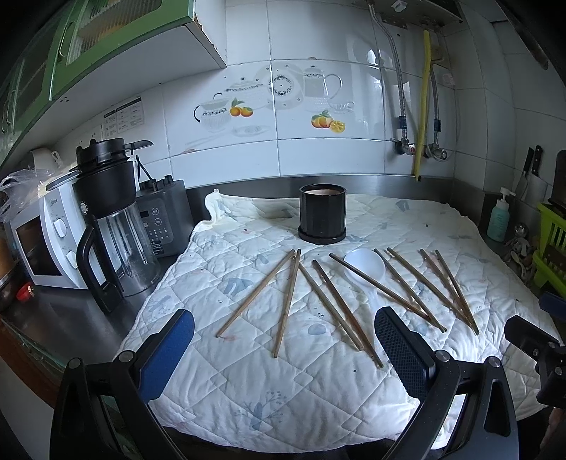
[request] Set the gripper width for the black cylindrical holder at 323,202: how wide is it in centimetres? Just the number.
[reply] 9.9
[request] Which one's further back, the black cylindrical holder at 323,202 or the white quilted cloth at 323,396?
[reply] black cylindrical holder
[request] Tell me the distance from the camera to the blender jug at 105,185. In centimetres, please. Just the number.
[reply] 26.6
